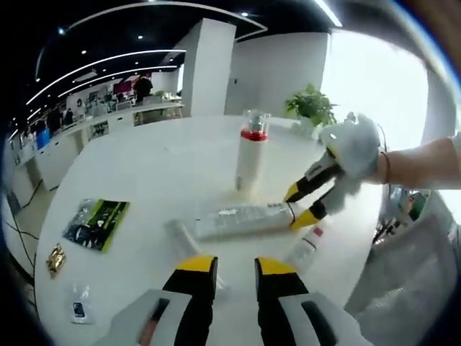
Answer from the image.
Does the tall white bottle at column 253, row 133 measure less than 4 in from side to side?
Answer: Yep
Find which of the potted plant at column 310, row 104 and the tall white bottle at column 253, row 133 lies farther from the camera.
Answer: The potted plant is deeper.
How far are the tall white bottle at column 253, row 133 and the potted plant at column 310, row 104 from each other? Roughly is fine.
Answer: It's about 0.85 m.
